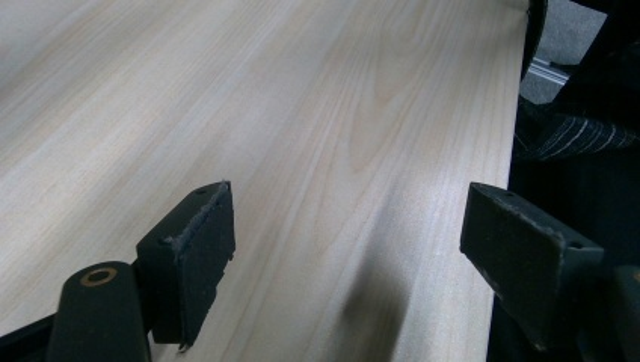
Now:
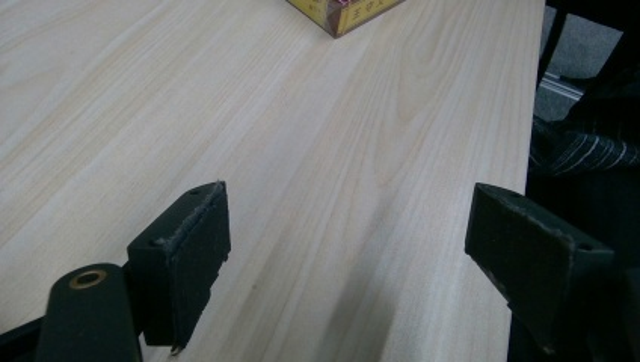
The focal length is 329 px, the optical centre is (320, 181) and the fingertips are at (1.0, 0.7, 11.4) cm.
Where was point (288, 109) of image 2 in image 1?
[258, 90]
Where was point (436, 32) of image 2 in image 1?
[419, 8]
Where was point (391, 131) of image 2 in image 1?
[368, 113]
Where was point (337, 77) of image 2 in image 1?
[312, 56]
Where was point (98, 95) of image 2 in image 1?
[49, 77]
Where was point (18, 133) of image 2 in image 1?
out of view
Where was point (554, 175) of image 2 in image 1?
[541, 160]
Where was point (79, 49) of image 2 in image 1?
[27, 26]
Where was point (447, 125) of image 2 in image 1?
[428, 106]
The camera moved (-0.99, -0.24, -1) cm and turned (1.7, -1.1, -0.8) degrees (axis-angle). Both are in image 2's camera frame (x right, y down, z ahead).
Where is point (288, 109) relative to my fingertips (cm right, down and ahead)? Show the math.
Match in image 1: (258, 90)
Lens distortion: small
Corrected for the turn = (258, 90) rotated by (-1.7, 1.1, 0.8) degrees = (266, 100)
Shift in x = 266 − 288 = -22 px
Pixels from centre = 266 − 320 = -54 px
Depth = (focal length × move right − pixels from centre × move ahead) ÷ shift = (329 × (-0.99) − (-54) × (-1)) ÷ (-22) = (-325.71 − 54) ÷ (-22) = -379.71 ÷ (-22) = 17.3 cm
Right of the camera = (x − centre x) × depth ÷ focal length = (288 − 320) × 17.3 ÷ 329 = -1.7 cm
Down from the camera = (y − centre y) × depth ÷ focal length = (109 − 181) × 17.3 ÷ 329 = -3.8 cm
From the fingertips = (right, down, depth) − fingertips = (-1.7, -3.8, 17.3) − (1.0, 0.7, 11.4) = (-2.7, -4.5, 5.9) cm
Between the fingers? no
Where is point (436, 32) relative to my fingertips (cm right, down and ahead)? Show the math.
Match in image 1: (419, 8)
Lens distortion: small, but there's too little parallax to triangulate reliably
Estimated depth ≈ 21.8 cm
Right of the camera ≈ 7.8 cm
Down from the camera ≈ -10.0 cm
From the fingertips = (right, down, depth) − fingertips = (7.8, -10.0, 21.8) − (1.0, 0.7, 11.4) = (6.8, -10.7, 10.4) cm
Between the fingers? no
